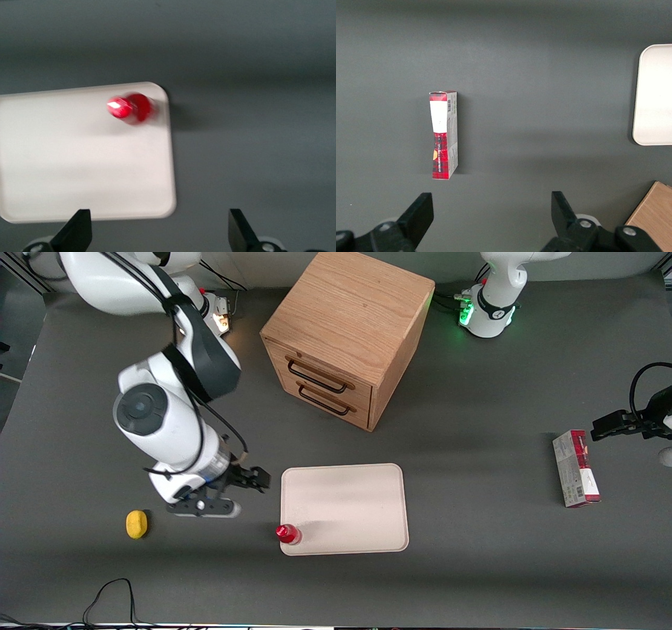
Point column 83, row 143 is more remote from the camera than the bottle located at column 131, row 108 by 5.9 inches.
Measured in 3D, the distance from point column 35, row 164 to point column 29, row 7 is 12.5 inches.
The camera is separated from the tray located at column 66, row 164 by 18.9 inches.
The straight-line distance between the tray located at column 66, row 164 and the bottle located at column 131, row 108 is 9.6 inches.
